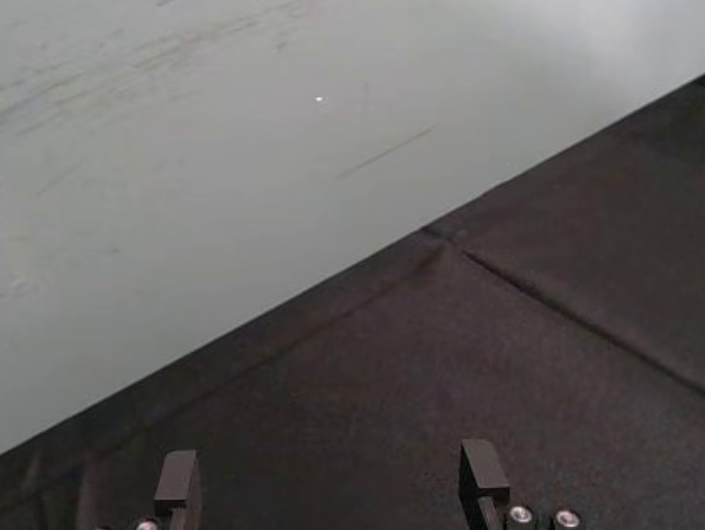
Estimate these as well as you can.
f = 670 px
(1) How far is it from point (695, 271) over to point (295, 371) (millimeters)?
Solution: Straight line: 257 mm.
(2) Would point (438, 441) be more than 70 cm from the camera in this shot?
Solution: no
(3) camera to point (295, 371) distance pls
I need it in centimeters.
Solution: About 46.9 cm from the camera.
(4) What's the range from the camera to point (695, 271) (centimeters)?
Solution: 39.2 cm.
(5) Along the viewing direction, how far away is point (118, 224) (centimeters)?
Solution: It's about 60.8 cm away.
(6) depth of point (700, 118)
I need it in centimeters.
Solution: I'd estimate 54.5 cm.
